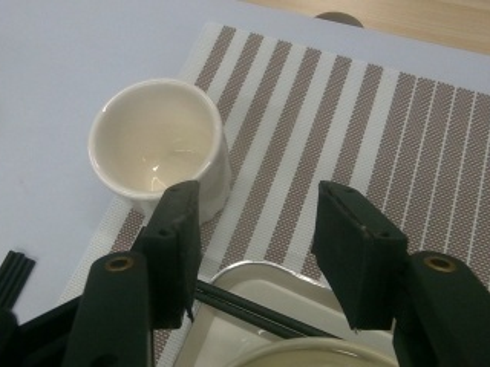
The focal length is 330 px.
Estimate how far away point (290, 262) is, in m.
0.196
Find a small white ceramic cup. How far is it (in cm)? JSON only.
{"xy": [156, 139], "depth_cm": 20.2}
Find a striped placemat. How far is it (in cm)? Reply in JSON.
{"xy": [441, 149], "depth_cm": 21.2}
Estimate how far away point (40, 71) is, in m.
0.263
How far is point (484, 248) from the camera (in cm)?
18.9
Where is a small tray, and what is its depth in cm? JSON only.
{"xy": [219, 338], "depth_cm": 18.2}
